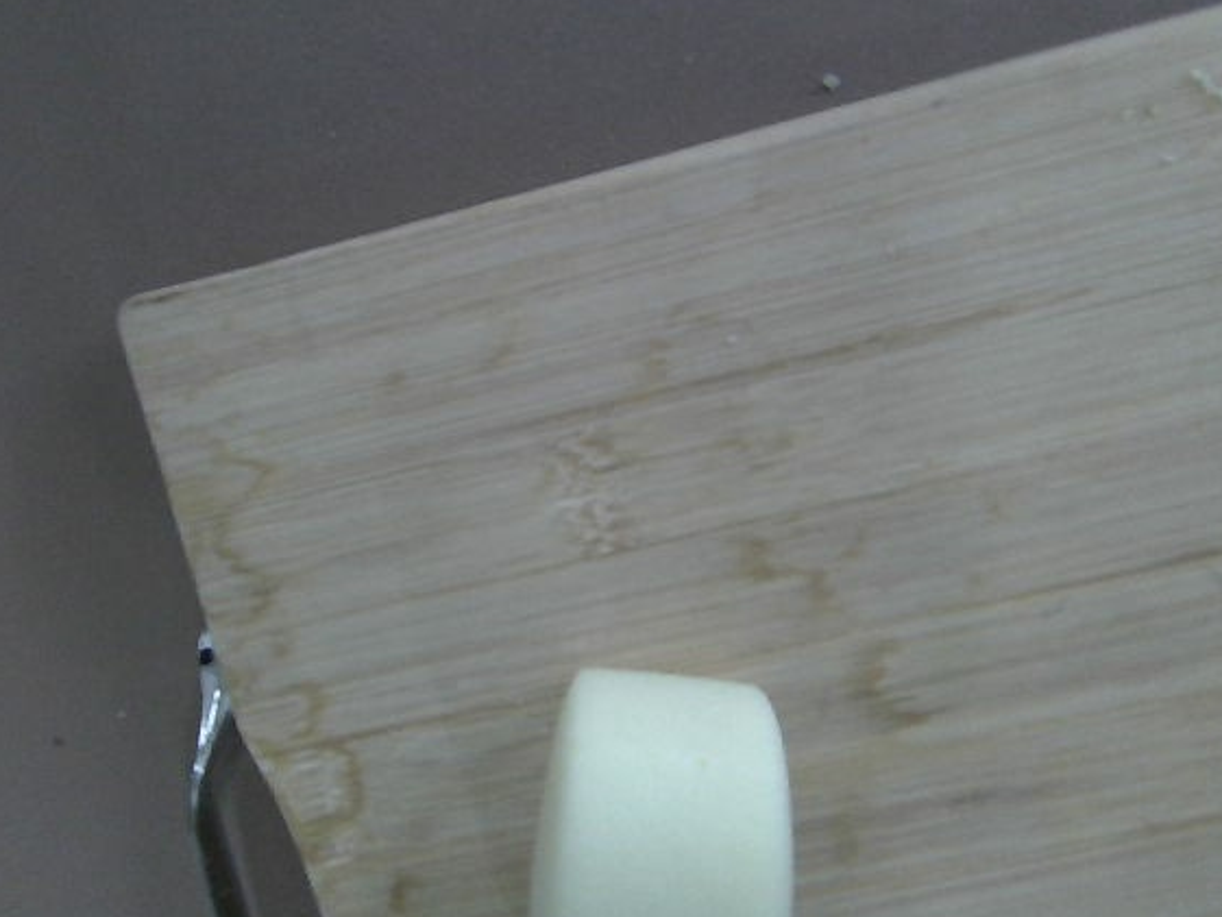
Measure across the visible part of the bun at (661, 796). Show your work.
Physical span: about 3.5 cm
Opposite edges: (543, 796), (791, 796)
Span in the image = 791 - 543 = 248 px
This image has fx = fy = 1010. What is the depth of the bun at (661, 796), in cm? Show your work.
Distance from the camera = focal length * physical span / span in the image = 1010 * 3.5 / 248 = 14.3 cm
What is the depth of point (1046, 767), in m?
0.17
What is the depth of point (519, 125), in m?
0.18
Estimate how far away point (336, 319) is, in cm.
16.7
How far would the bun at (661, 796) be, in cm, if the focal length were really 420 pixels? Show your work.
Distance from the camera = focal length * physical span / span in the image = 420 * 3.5 / 248 = 5.9 cm
